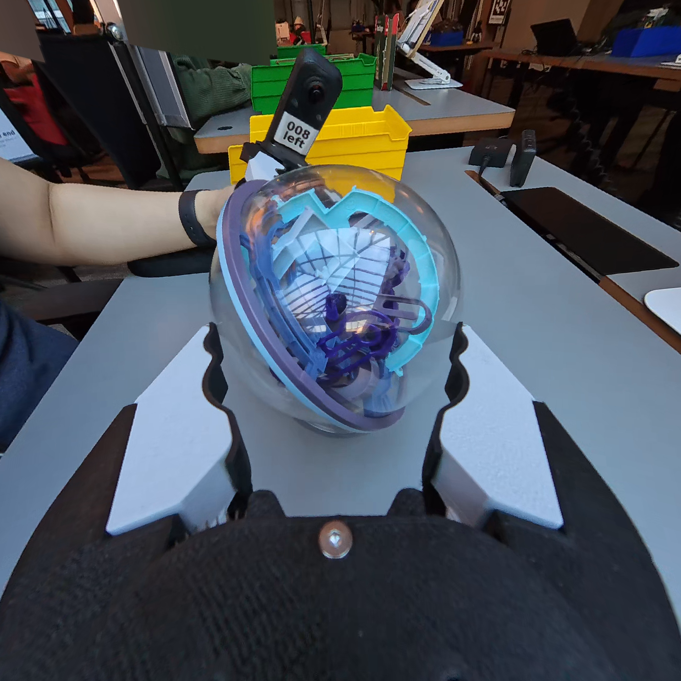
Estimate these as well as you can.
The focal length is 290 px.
Q: Compute the depth of pixel (565,32) in camera coordinates.
Options: 163.7 cm | 79.1 cm | 38.3 cm
A: 163.7 cm
Q: What's the distance from my viewpoint to pixel (310,248)?
Options: 21.8 cm | 13.3 cm | 35.7 cm
A: 13.3 cm
Q: Which is farther from the spot the photo was taken from, pixel (95,326) or pixel (614,387)?
Options: pixel (95,326) | pixel (614,387)
A: pixel (95,326)
Q: distance pixel (84,178) and pixel (310,248)
Options: 669.1 cm | 969.3 cm | 318.9 cm | 462.0 cm
A: 318.9 cm
Q: Depth of pixel (84,178) from the viewer?
Options: 388.0 cm | 226.9 cm
A: 226.9 cm
Q: Can you measure pixel (213,73) to pixel (614,387)?
Options: 61.7 cm | 109.3 cm | 193.4 cm
A: 109.3 cm
Q: How far is pixel (213,73) from where the picture was taken?
Options: 131.9 cm | 77.3 cm
A: 77.3 cm
